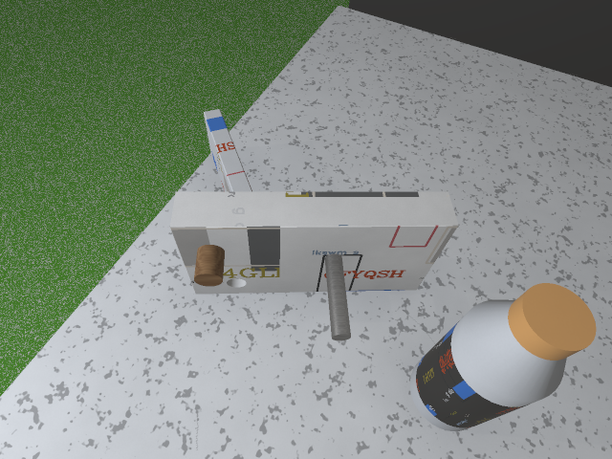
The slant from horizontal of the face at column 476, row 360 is 65 degrees.
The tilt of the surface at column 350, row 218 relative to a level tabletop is 0 degrees.
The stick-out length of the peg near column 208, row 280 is 2 cm.
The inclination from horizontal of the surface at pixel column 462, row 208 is 0 degrees.
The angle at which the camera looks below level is 56 degrees.
